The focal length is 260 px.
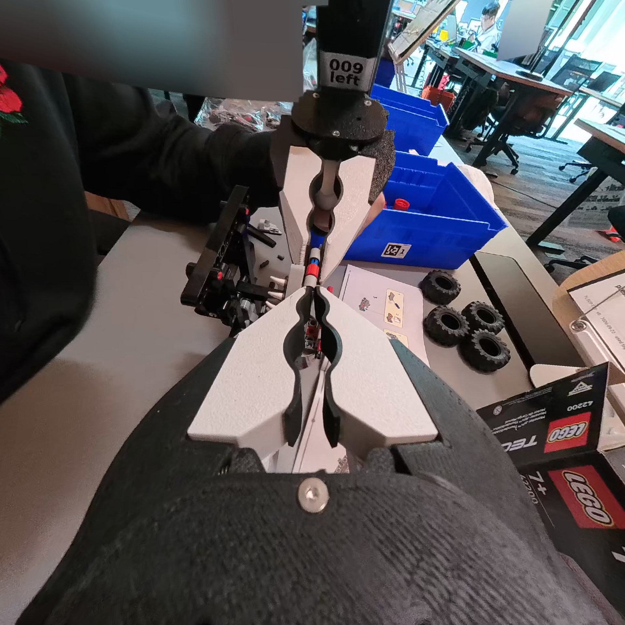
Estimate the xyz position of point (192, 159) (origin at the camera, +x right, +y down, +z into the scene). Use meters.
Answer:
(-0.151, -0.192, 0.329)

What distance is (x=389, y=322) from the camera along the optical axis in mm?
365

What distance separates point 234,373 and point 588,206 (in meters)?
2.942

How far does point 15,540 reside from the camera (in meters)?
0.180

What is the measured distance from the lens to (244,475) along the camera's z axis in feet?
0.172

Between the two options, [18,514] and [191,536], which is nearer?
[191,536]

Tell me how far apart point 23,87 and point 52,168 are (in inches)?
2.29

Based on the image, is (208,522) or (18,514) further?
(18,514)

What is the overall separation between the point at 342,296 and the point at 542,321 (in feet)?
1.132

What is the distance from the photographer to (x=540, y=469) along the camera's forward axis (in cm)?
18.1

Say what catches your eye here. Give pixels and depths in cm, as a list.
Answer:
- instruction sheet (382,304): 38.4 cm
- person seated (487,23): 328.9 cm
- grey tabletop (135,338): 28.3 cm

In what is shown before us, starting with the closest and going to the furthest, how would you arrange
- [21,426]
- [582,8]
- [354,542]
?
[354,542] → [21,426] → [582,8]

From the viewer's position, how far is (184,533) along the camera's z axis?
4.5 cm

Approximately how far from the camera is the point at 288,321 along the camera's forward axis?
0.103 meters

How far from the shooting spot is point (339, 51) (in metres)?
0.175

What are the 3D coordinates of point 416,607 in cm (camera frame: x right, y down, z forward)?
(1.5, 4.3, 3.8)

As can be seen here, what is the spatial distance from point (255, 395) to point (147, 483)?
0.029 m

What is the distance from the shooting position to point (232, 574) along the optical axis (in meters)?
0.041
